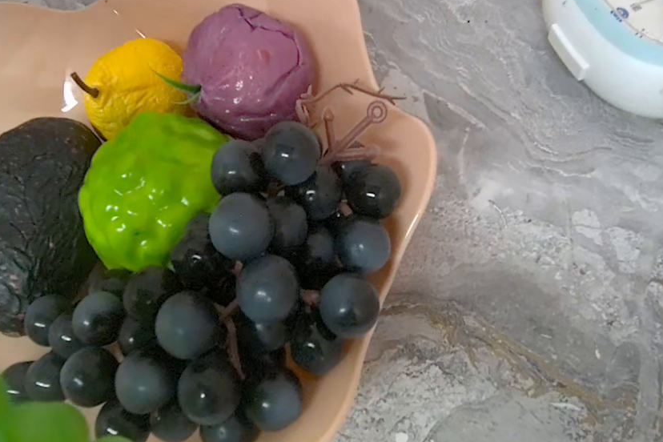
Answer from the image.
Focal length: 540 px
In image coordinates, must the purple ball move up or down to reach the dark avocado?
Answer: down
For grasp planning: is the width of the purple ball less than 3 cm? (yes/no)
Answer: no
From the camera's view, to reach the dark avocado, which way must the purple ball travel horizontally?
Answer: left
